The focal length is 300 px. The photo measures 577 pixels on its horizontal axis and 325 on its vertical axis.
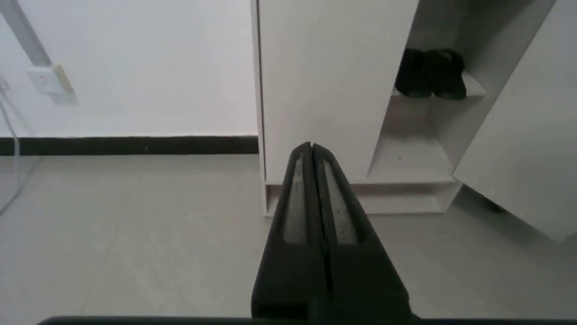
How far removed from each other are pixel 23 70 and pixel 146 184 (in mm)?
392

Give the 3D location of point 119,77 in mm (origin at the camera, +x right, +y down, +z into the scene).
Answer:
(-419, -224, 734)

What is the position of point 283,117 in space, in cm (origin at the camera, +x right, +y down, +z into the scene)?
(-0.7, -8.8, 52.9)

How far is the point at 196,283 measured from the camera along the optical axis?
24.78 inches

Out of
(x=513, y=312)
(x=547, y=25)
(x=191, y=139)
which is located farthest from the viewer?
(x=191, y=139)

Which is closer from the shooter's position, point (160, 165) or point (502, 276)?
point (502, 276)

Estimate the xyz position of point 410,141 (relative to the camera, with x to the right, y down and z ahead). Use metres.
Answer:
(0.324, -0.067, 0.776)

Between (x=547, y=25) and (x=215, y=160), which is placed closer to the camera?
(x=547, y=25)

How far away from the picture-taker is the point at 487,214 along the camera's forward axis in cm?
78.6

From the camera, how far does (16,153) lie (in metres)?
0.855

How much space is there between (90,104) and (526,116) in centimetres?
98.7

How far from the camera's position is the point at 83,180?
82.8 centimetres

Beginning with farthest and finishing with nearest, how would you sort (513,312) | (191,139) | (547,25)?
(191,139)
(513,312)
(547,25)

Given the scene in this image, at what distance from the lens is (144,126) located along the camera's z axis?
0.836m

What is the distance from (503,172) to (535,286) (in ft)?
0.942

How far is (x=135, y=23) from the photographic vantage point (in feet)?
2.138

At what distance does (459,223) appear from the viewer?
2.495ft

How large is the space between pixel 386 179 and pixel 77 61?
0.784 metres

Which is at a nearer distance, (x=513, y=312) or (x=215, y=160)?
(x=513, y=312)

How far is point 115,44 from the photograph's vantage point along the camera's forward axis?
0.682 metres

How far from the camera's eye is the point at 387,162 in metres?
0.722

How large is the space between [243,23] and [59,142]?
2.132ft

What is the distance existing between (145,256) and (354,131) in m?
0.537
